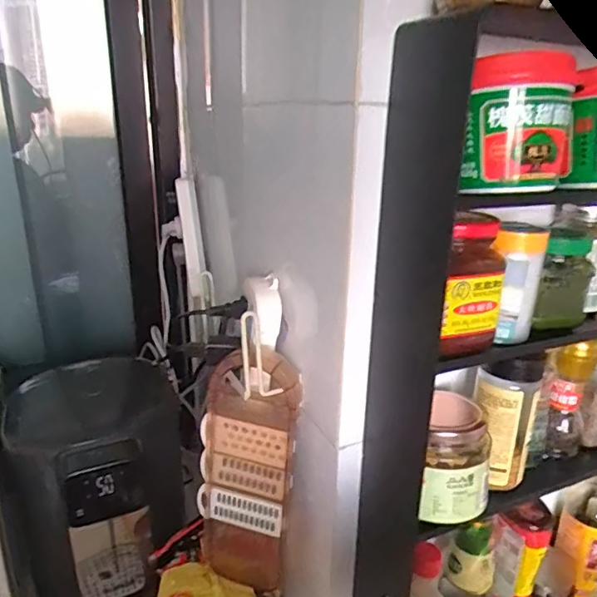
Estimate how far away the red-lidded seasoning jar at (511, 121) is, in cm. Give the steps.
Opposite edges: (518, 50), (518, 192)
Physical size: about 9.4 cm
Size in the image = 192 - 50 = 142 px
Focal length: about 510 px
Depth = focal length * physical size / size in the image = 510 * 9.4 / 142 = 33.8 cm
